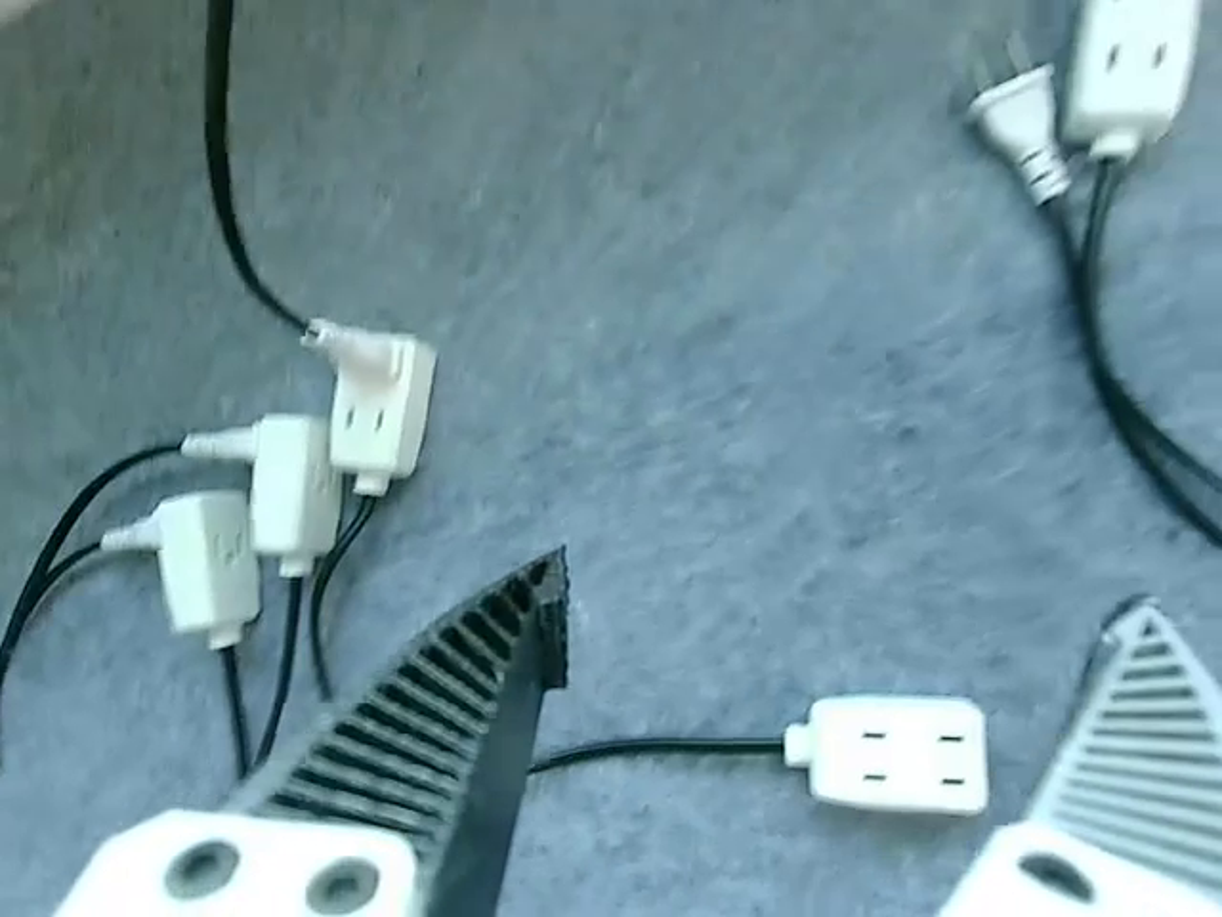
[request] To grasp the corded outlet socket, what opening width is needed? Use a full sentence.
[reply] The real width of the corded outlet socket is roughly 0.032m.
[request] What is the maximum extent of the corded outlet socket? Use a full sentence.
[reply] The true length of the corded outlet socket, not its pixel size, is 0.057m.
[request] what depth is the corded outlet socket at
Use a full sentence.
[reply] The distance between the lens and the corded outlet socket is 0.251m.
